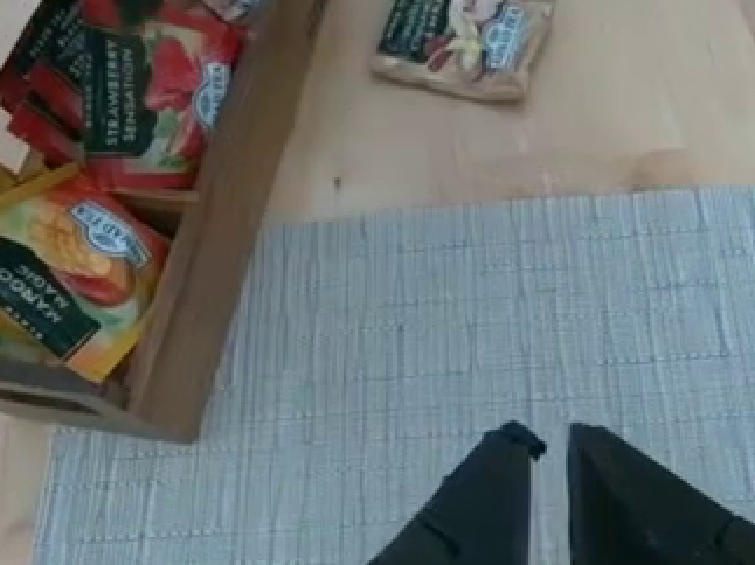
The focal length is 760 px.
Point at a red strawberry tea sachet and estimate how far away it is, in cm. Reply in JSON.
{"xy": [160, 73], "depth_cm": 28.3}
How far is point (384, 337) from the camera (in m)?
0.301
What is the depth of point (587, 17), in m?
0.358
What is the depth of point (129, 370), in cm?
24.9
